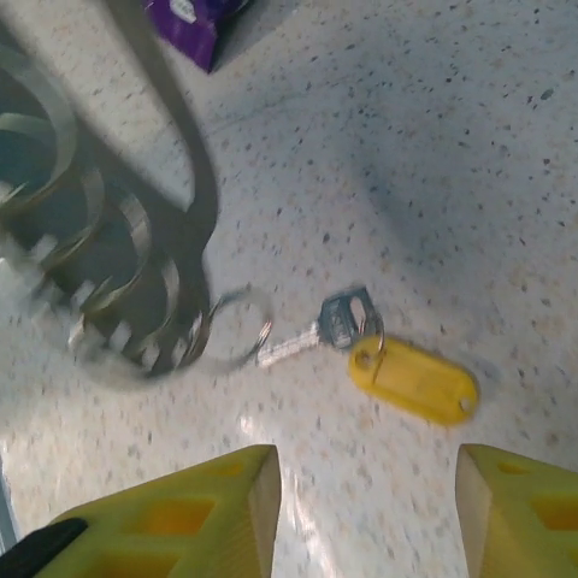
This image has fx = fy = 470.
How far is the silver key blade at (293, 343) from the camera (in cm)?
20.0
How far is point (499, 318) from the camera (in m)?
0.169
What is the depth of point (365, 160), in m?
0.204
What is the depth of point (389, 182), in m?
0.198
